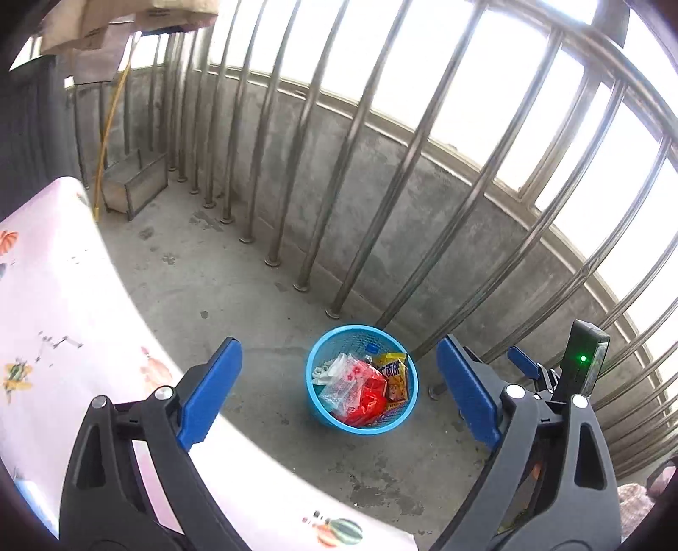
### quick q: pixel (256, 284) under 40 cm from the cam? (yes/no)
No

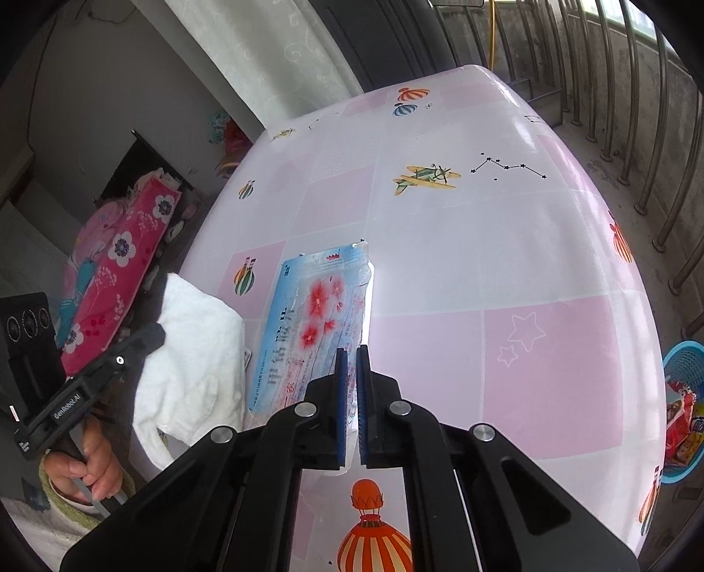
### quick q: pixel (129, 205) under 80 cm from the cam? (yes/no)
No

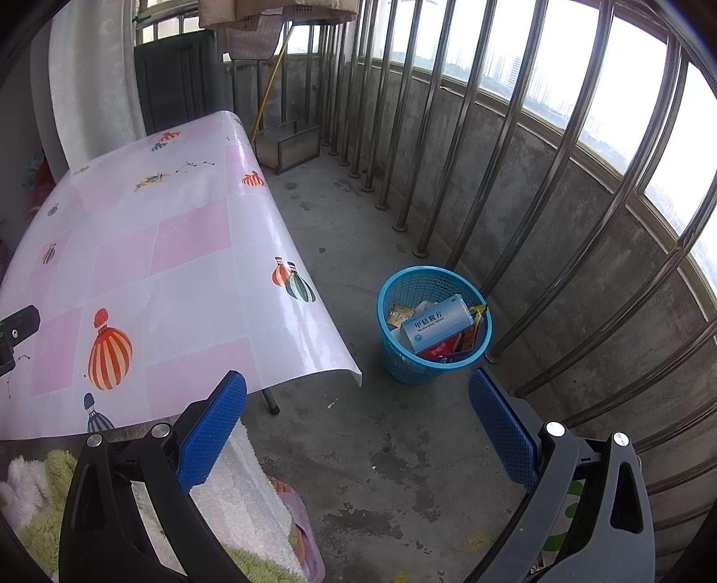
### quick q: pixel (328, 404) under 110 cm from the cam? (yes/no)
Yes

